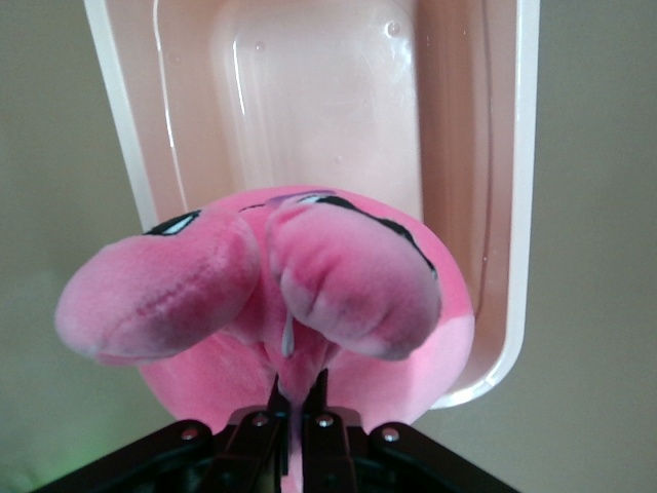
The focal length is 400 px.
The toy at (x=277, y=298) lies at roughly 0.133 m from the camera.
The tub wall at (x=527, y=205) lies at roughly 0.240 m from the camera.
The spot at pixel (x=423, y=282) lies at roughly 0.114 m from the camera.
